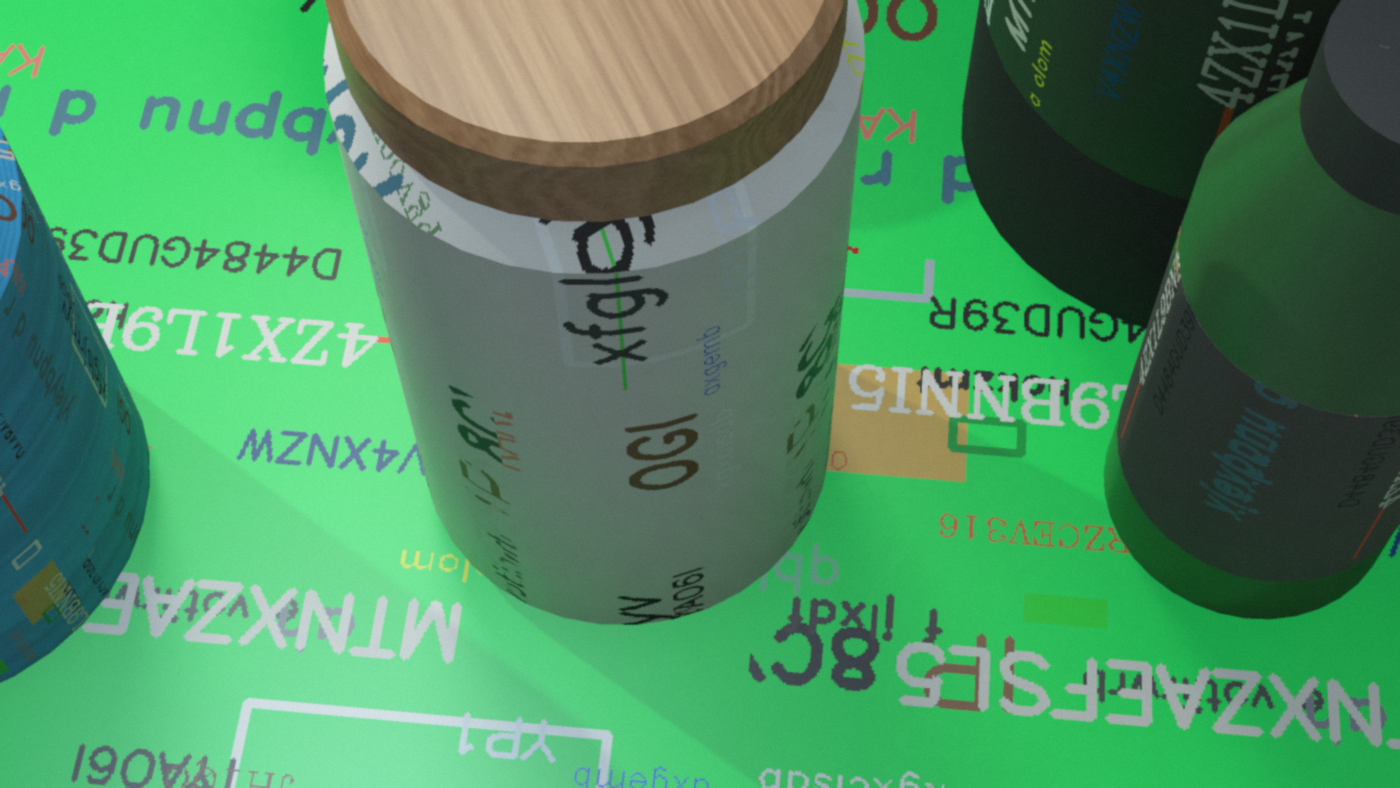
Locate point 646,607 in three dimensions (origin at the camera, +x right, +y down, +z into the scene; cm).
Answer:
(-0.9, 3.4, 34.3)

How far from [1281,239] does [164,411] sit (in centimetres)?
19.6

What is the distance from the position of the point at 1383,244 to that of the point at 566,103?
0.108m

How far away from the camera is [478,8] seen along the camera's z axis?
0.252 meters

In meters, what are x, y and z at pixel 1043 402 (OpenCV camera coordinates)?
(0.060, 0.001, 0.376)

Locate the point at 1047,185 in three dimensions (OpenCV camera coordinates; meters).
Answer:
(0.059, -0.036, 0.367)

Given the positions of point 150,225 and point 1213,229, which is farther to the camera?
point 150,225

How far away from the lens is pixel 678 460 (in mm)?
302

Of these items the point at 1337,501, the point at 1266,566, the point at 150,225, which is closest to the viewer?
the point at 1337,501

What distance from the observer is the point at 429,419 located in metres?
0.315

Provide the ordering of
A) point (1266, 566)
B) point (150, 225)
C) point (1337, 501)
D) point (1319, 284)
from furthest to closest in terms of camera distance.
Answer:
1. point (150, 225)
2. point (1266, 566)
3. point (1337, 501)
4. point (1319, 284)

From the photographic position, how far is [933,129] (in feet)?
1.328

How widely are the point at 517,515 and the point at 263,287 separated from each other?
0.093 meters

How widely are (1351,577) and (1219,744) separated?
3.5 centimetres

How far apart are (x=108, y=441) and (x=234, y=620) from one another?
0.127 feet

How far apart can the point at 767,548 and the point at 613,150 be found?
117mm

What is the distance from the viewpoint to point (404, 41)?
0.818 ft

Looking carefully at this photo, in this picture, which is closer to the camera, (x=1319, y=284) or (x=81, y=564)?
(x=1319, y=284)

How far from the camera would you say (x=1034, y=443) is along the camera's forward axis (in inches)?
14.63

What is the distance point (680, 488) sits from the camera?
1.017ft

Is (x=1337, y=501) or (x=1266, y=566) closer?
(x=1337, y=501)

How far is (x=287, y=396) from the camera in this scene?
0.377m

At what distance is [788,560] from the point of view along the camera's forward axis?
361mm
